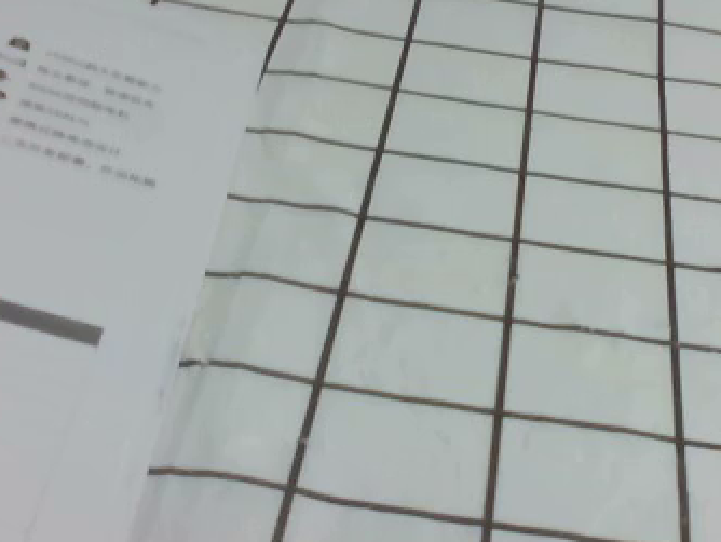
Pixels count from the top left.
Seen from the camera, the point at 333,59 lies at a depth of 19.1 inches.
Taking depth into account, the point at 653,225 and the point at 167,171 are 6.2 inches apart.
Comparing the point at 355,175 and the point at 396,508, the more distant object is the point at 355,175.
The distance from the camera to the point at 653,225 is 16.7 inches.
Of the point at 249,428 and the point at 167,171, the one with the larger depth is the point at 167,171.
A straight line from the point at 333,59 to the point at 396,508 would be 8.5 inches long.
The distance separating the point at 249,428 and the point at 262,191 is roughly 4.1 inches.
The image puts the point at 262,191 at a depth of 16.4 inches.
